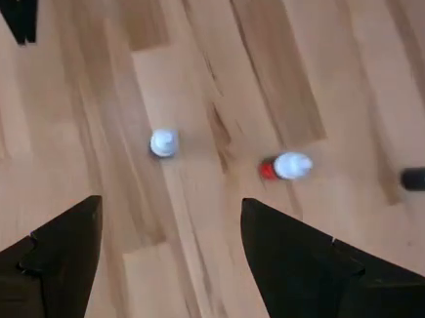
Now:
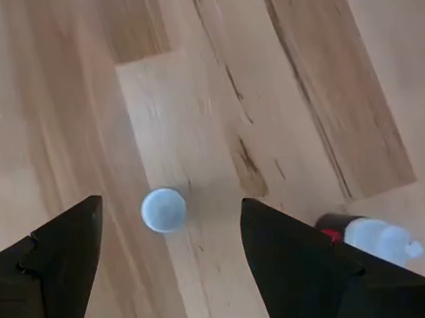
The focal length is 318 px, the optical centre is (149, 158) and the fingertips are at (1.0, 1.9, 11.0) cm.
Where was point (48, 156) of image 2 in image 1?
[84, 113]
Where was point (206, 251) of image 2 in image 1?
[188, 176]
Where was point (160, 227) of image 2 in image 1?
[160, 153]
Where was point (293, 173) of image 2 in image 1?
[248, 129]
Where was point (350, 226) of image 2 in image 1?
[278, 159]
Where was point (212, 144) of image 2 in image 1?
[195, 108]
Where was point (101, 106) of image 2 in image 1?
[121, 81]
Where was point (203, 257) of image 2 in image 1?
[186, 179]
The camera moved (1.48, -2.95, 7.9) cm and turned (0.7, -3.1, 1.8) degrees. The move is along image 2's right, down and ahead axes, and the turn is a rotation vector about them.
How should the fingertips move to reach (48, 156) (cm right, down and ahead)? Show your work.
Match in image 1: (84, 113)
Lens distortion: small
With the camera's turn undone = (84, 113) rotated by (-0.7, 3.1, -1.8) degrees = (101, 119)
Parallax in x = 101 - 48 = 53 px
Pixels from centre = 101 - 149 = -48 px
Depth = (focal length * move right - pixels from centre * move ahead) / parallax = (318 * 1.48 - (-48) * 7.9) / 53 = (470.64 - (-379.2)) / 53 = 849.84 / 53 = 16.0 cm
Right of the camera = (x - centre x) * depth / focal length = (48 - 149) * 16.0 / 318 = -5.1 cm
Down from the camera = (y - centre y) * depth / focal length = (156 - 158) * 16.0 / 318 = -0.1 cm
Offset = (right, down, depth) - fingertips = (-5.1, -0.1, 16.0) - (1.0, 1.9, 11.0) = (-6.1, -2.0, 5.0) cm
Between the fingers? no
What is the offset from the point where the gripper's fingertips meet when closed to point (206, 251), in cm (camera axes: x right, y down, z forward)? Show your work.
Match in image 1: (188, 176)
Lens distortion: small
With the camera's turn undone = (188, 176) rotated by (-0.7, 3.1, -1.8) degrees = (206, 179)
Parallax in y = 179 - 251 = -72 px
Pixels from centre = 179 - 158 = 21 px
Depth = (focal length * move down - pixels from centre * move ahead) / parallax = (318 * (-2.95) - 21 * 7.9) / (-72) = (-938.1 - 165.9) / (-72) = -1104 / (-72) = 15.3 cm
Right of the camera = (x - centre x) * depth / focal length = (206 - 149) * 15.3 / 318 = 2.7 cm
Down from the camera = (y - centre y) * depth / focal length = (251 - 158) * 15.3 / 318 = 4.5 cm
Offset = (right, down, depth) - fingertips = (2.7, 4.5, 15.3) - (1.0, 1.9, 11.0) = (1.7, 2.6, 4.3) cm
Between the fingers? no
